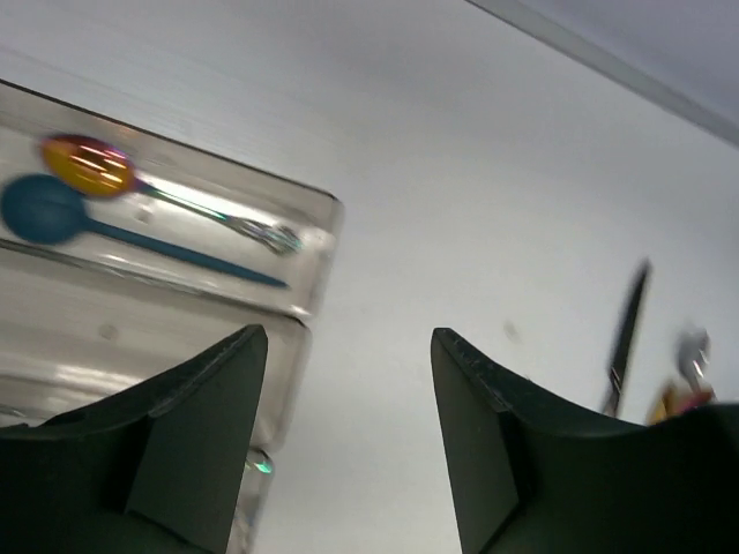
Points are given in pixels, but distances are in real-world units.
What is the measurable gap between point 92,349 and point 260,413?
0.381ft

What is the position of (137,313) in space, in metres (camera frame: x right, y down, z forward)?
(-0.148, 0.019, 0.293)

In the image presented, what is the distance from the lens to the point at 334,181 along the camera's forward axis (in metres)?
0.338

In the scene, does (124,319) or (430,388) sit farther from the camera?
(430,388)

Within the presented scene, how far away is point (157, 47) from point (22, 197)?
131mm

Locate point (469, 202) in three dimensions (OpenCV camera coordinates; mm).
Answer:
(87, -68, 374)

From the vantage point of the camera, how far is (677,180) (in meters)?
0.449

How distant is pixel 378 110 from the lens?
13.80 inches

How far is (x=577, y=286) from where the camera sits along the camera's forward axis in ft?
1.336

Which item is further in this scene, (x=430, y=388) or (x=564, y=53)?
(x=564, y=53)

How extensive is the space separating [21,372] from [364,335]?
8.73 inches

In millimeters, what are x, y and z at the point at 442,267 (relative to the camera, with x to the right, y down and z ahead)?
(63, -14, 365)

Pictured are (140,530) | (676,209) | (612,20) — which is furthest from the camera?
(676,209)

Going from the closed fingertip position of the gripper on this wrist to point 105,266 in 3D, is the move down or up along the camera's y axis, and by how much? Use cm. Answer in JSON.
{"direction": "up", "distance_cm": 2.9}

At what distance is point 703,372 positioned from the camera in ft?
1.492

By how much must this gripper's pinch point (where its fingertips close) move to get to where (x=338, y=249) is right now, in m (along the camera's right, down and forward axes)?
(-0.014, -0.043, 0.189)

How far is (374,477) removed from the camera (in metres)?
0.344

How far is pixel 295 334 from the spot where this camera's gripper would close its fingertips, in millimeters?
184

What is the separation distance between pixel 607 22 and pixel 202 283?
416 mm

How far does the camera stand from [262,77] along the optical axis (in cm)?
32.3

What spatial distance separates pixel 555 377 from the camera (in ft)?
1.303

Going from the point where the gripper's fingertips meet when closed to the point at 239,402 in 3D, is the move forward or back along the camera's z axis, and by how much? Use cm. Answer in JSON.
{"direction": "back", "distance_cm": 2.7}

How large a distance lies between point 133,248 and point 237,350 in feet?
0.697

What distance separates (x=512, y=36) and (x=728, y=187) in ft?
0.956

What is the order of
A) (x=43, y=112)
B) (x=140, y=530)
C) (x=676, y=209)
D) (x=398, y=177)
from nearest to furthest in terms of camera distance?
(x=140, y=530) → (x=43, y=112) → (x=398, y=177) → (x=676, y=209)

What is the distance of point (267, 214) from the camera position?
320mm

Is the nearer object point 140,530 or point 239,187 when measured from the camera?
point 140,530
